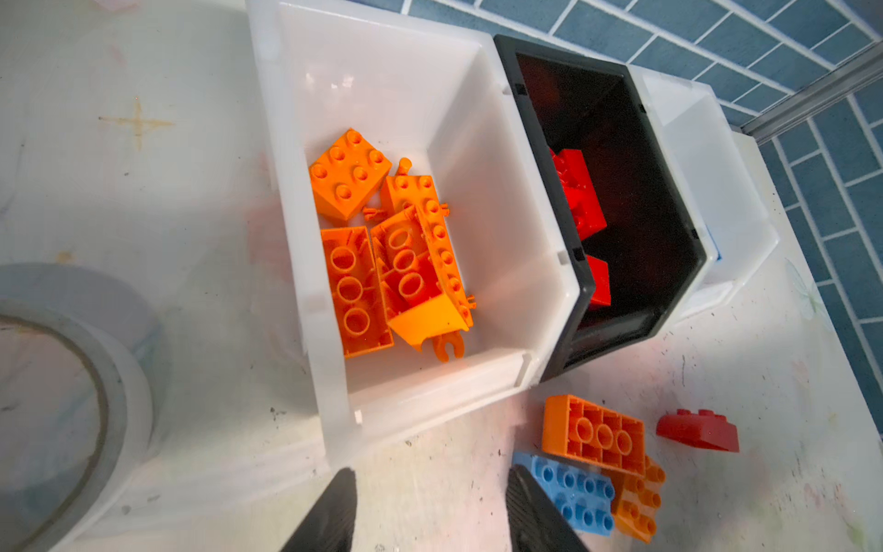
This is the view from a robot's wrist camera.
direction to move the orange brick at pixel 366,334 to reach the red lego at pixel 703,430, left or right: right
Which way the blue brick at pixel 577,489 moves to reach the white container at pixel 400,77, left or right in the image: left.
The way the orange brick at pixel 366,334 must go, vertically in the frame, to land at the white container at pixel 400,77 is up.
